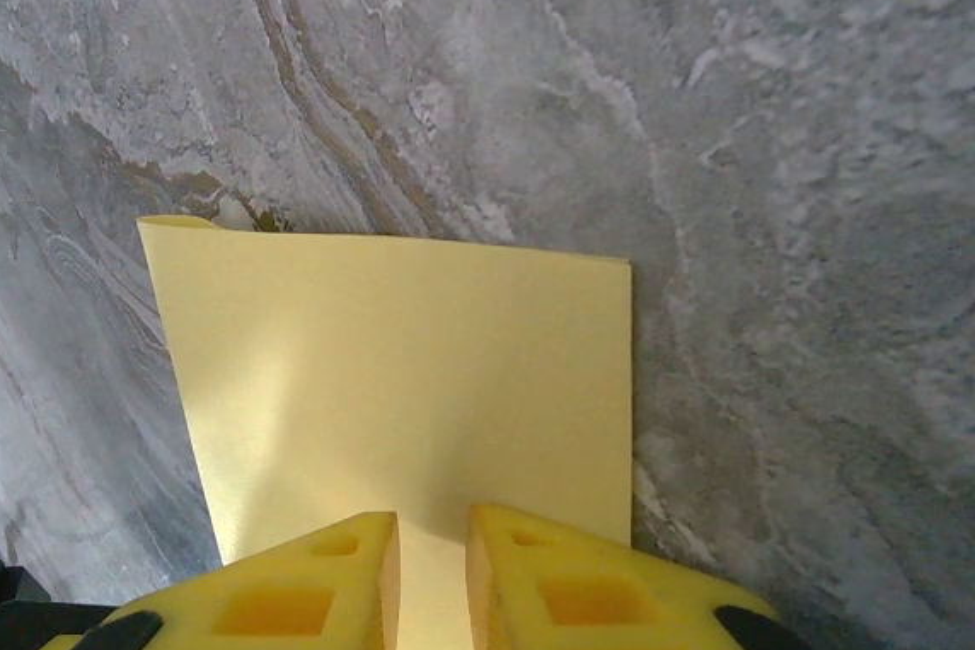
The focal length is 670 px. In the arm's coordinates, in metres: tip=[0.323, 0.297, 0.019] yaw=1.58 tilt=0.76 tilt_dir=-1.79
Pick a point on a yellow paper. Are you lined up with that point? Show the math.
Yellow paper: pixel (420, 379)
Going straight down, the gripper lands at: (454, 529)
Offset right in the picture ≈ -0.005 m
Offset up in the picture ≈ 0.023 m
Picture right, in the arm's axes = (cos(yaw), sin(yaw)) = (cos(1.58), sin(1.58)) = (-0.009, 1.000)
Picture up, in the arm's axes = (-sin(yaw), cos(yaw)) = (-1.000, -0.009)
Move = offset right × picture right + offset up × picture up = -0.005 × (-0.009, 1.000) + 0.023 × (-1.000, -0.009) = (-0.023, -0.005) m
New position = tip + move = (0.323, 0.297) + (-0.023, -0.005) = (0.300, 0.292) m
Length of the move = √((-0.023)² + (-0.005)²) = 0.024 m
Lined up (within 0.02 m)? 0.024 ≥ 0.02, so no
